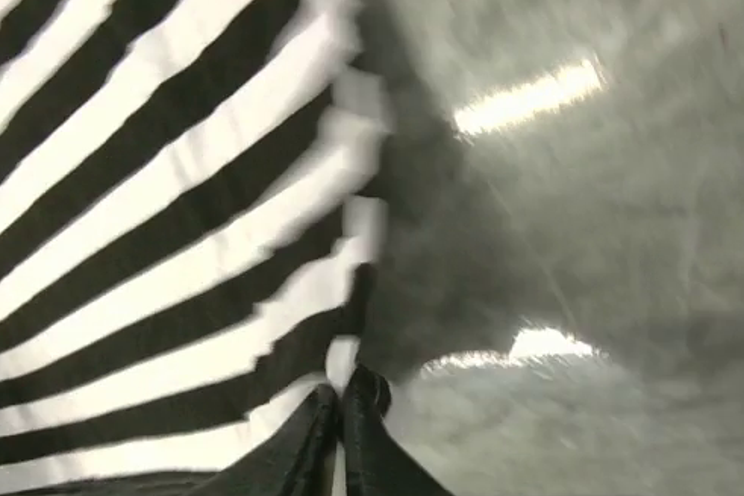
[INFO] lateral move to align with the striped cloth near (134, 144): left: 3.6 inches
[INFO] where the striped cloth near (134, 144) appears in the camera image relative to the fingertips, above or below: above
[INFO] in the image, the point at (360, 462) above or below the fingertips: below
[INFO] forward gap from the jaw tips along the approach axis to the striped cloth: 5.4 inches
